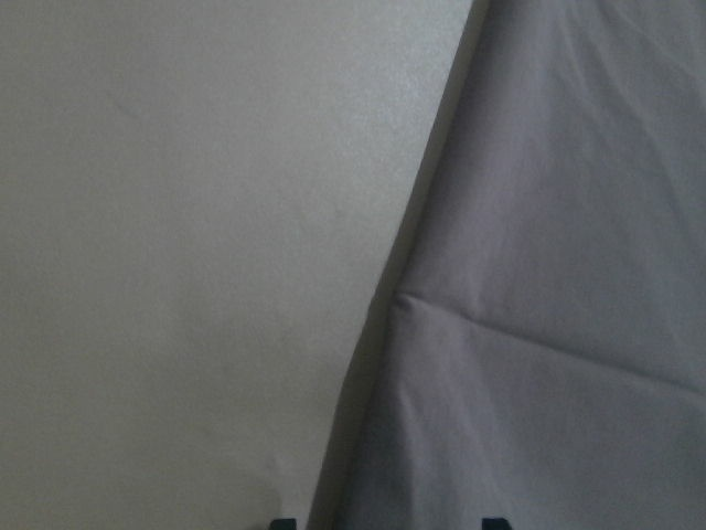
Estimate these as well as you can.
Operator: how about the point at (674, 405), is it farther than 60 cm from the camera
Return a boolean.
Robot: False
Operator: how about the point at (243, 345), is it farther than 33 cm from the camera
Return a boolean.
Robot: False
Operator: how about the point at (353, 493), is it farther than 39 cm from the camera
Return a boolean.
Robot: False
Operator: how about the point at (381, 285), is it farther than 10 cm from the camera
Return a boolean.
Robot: True
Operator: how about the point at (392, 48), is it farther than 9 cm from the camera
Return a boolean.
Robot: True
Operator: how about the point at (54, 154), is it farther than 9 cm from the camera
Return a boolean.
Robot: True
